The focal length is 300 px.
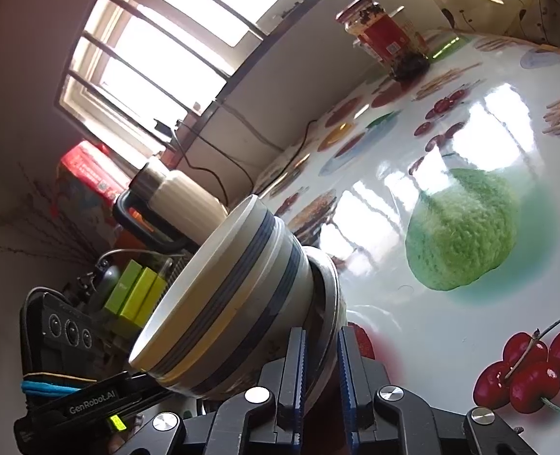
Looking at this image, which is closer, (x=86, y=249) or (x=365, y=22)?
(x=365, y=22)

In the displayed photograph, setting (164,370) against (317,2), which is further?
(317,2)

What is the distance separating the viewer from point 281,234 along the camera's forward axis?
0.13m

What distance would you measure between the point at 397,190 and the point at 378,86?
33.2cm

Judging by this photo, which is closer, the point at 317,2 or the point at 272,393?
the point at 272,393

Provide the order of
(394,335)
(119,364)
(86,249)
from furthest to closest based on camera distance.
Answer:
(86,249)
(119,364)
(394,335)

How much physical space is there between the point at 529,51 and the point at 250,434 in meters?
0.33

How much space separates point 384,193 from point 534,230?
0.440 feet

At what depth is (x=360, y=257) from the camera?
19.7cm

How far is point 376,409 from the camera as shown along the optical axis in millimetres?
69

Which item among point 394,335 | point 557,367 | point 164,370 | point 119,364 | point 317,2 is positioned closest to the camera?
point 557,367

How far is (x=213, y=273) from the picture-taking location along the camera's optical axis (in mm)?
106

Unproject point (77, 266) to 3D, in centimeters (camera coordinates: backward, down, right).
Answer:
(-101.2, 13.1, -83.6)

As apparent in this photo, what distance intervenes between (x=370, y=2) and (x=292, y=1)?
1.120ft

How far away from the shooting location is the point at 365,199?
24.1cm

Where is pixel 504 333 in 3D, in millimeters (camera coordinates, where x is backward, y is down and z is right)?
(-85, 39, 85)

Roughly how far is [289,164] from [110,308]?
552mm

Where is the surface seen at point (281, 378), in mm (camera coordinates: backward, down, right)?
(-87, 48, 0)

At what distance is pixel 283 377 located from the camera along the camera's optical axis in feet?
0.28

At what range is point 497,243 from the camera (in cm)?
11.2

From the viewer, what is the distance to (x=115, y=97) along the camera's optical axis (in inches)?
29.35

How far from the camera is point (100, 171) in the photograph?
0.78m
